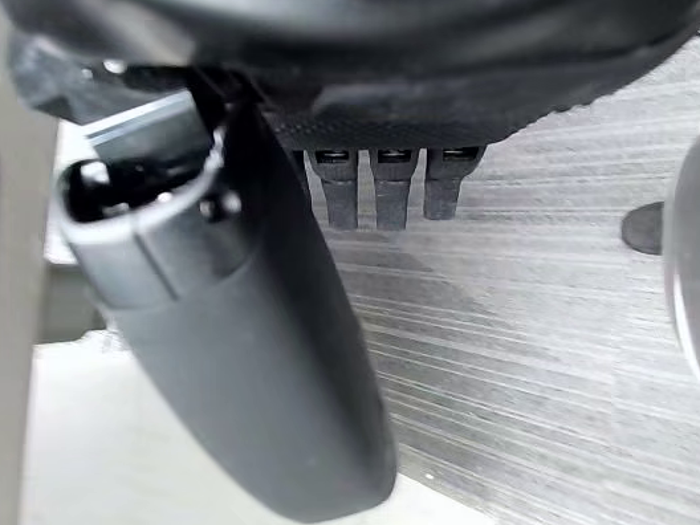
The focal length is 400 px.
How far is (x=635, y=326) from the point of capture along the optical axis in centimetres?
50.9

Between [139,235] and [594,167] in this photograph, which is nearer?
[139,235]

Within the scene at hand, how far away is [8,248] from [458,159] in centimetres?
26.5

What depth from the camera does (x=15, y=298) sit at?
24.9 cm

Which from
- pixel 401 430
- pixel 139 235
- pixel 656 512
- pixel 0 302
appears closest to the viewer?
pixel 139 235

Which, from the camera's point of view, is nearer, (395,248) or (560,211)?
(560,211)

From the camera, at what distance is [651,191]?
19.71 inches

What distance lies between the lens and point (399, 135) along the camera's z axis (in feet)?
0.277

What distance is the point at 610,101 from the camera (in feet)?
1.733

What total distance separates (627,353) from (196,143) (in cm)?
61.5

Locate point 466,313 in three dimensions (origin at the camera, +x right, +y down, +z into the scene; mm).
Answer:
(188, 83, 645)

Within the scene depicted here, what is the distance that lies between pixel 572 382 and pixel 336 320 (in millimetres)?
599

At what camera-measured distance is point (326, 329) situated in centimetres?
6.5

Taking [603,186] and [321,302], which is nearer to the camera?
[321,302]

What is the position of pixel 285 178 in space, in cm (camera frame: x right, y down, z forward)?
(-1.0, -1.3, 6.1)

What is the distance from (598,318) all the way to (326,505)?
571mm

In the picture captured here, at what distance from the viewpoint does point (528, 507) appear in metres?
0.582

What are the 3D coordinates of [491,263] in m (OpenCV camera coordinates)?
(0.221, 0.001, 0.622)

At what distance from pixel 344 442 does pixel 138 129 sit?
0.060m

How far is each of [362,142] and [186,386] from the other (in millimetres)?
61

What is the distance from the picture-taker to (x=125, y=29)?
0.148 feet

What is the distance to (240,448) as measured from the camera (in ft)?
0.221

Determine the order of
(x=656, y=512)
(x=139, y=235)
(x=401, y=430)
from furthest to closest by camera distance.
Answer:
(x=401, y=430), (x=656, y=512), (x=139, y=235)
